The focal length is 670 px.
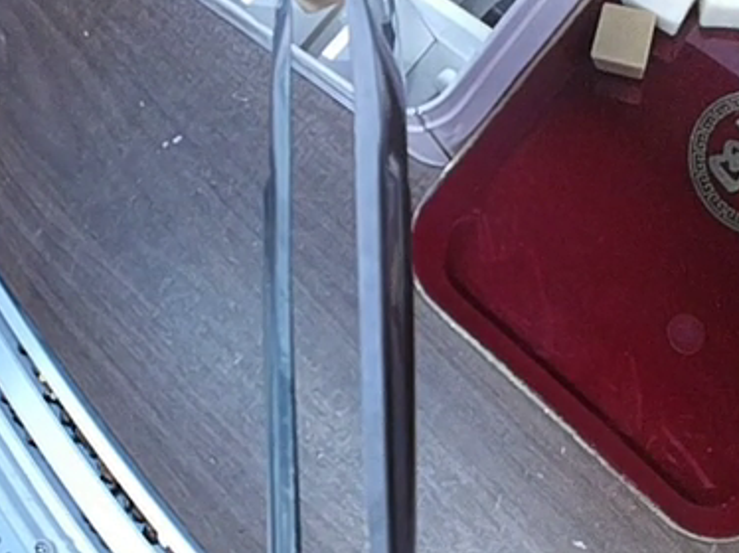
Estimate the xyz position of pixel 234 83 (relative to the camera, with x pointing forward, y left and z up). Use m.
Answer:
(0.295, 0.061, 0.088)

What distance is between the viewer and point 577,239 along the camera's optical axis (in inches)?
9.25

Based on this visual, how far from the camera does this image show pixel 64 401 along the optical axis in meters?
0.306

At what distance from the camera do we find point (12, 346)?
32.4cm

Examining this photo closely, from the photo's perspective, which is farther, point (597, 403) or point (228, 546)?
point (228, 546)

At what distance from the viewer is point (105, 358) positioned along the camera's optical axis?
11.83 inches

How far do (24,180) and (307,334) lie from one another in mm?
193

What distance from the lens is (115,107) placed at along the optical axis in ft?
1.042

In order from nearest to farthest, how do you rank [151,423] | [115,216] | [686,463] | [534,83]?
1. [686,463]
2. [534,83]
3. [151,423]
4. [115,216]

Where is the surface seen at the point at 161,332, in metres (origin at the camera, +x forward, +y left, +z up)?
(0.291, 0.094, -0.025)

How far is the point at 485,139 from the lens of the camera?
236 mm

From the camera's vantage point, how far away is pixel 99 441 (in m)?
0.296

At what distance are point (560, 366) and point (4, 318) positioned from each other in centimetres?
28.3

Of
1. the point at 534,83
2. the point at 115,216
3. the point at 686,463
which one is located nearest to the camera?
the point at 686,463

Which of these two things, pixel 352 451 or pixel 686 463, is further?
pixel 352 451

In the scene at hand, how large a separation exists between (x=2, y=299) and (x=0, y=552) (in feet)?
0.464

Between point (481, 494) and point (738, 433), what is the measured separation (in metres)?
0.097

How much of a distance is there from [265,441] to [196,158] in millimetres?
130

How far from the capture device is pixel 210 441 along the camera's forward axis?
0.277m

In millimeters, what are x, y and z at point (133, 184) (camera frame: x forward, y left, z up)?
(306, 113, 45)

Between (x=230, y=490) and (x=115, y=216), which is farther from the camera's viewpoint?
(x=115, y=216)

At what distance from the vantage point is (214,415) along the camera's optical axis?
0.910ft

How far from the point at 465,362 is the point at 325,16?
14.9 centimetres
